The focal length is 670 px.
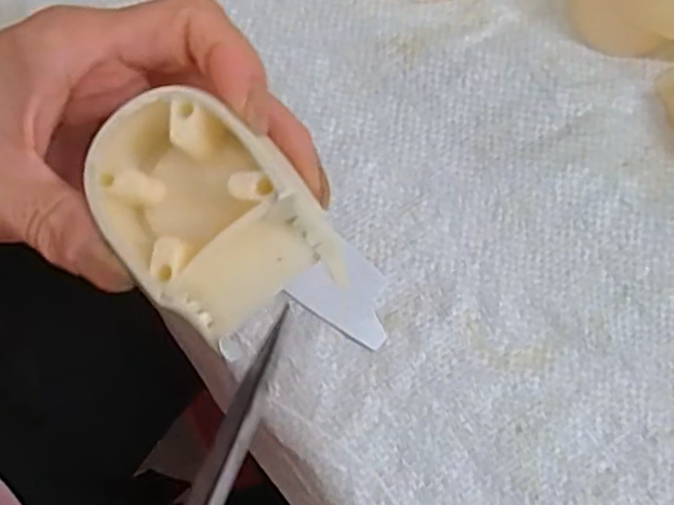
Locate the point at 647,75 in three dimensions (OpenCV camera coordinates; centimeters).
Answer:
(13.6, -7.8, 29.2)

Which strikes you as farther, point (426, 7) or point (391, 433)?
point (426, 7)

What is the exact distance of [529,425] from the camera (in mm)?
252

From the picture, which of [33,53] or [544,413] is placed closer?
[33,53]

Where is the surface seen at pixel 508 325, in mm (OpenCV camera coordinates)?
(69, 29, 263)

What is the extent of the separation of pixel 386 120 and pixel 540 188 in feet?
0.23

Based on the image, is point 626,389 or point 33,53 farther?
point 626,389

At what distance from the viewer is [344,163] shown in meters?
0.28

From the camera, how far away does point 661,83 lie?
289 millimetres

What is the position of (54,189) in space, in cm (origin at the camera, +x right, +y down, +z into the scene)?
(-7.6, -1.7, 18.9)

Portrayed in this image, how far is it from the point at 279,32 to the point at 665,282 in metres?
0.20

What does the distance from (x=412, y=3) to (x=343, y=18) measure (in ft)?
0.10

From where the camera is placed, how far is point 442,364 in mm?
259

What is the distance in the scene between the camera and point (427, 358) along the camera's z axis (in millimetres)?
260

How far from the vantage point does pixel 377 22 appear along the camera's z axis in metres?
0.30

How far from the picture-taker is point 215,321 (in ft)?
0.60

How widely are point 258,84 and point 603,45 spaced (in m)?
0.19

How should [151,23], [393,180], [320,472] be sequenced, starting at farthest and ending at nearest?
[393,180] → [320,472] → [151,23]

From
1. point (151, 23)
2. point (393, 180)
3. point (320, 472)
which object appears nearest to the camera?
point (151, 23)

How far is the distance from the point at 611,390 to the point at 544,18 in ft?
0.55

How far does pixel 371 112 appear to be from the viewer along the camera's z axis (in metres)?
0.29

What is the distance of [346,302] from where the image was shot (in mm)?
268

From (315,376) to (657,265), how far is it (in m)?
0.15
